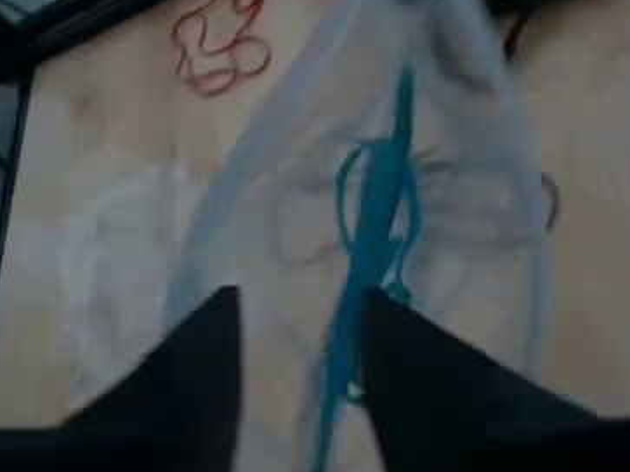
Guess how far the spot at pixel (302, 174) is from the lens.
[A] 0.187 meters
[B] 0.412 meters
[B] 0.412 meters

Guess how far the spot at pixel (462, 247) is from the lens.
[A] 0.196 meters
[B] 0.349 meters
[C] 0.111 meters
[B] 0.349 meters

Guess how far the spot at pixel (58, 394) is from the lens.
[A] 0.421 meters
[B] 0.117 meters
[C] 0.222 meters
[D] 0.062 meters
[A] 0.421 meters

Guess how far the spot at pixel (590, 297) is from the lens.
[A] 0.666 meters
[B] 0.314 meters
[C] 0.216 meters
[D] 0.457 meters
[B] 0.314 meters

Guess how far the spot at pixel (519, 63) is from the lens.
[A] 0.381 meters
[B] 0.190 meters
[A] 0.381 meters

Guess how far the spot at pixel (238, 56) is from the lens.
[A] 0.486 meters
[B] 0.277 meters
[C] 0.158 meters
[A] 0.486 meters

